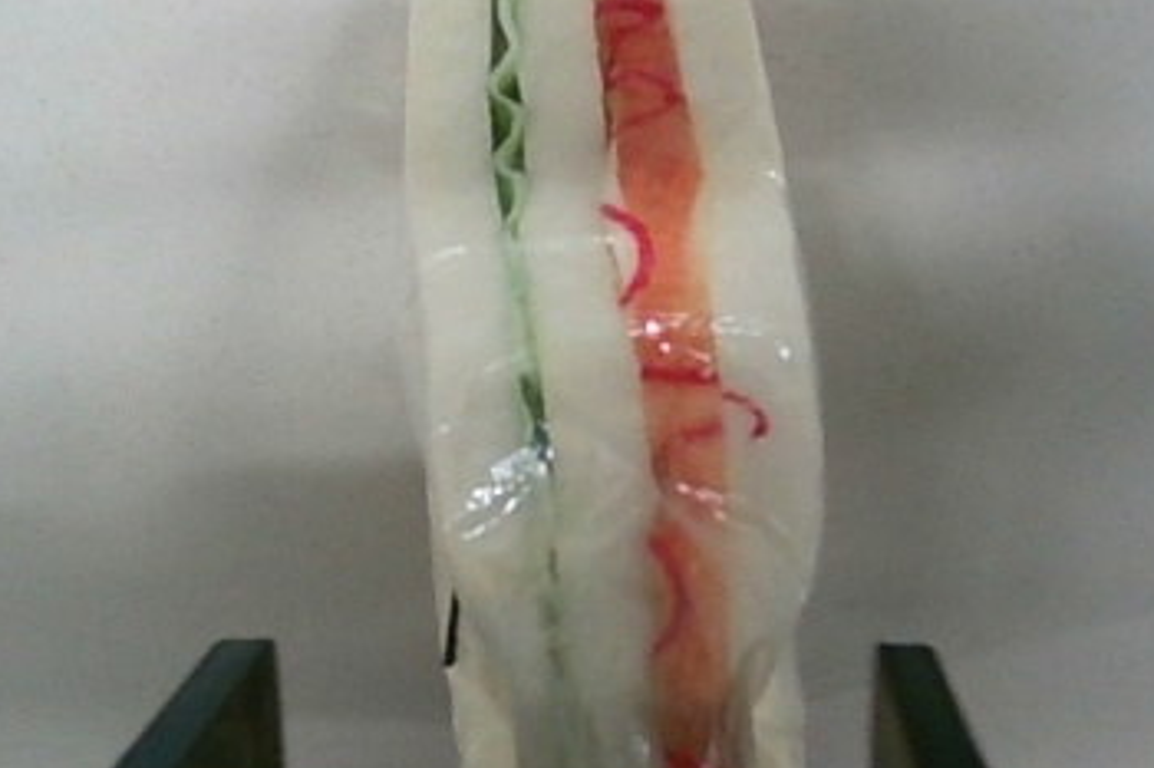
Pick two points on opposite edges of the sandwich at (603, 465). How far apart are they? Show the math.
Real span ≈ 4.3 cm
Edge pixels: (429, 478), (824, 450)
Span in the image = sqrt((824 - 429)^2 + (478 - 450)^2) = 396 px
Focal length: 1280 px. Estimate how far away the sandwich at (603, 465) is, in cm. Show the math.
Depth = focal length * real span / span in the image = 1280 * 4.3 / 396 = 13.9 cm
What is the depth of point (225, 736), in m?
0.133
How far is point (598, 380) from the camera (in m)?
0.140
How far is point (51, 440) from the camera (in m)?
0.220
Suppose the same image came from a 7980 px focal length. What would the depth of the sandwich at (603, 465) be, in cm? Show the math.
Depth = focal length * real span / span in the image = 7980 * 4.3 / 396 = 86.7 cm
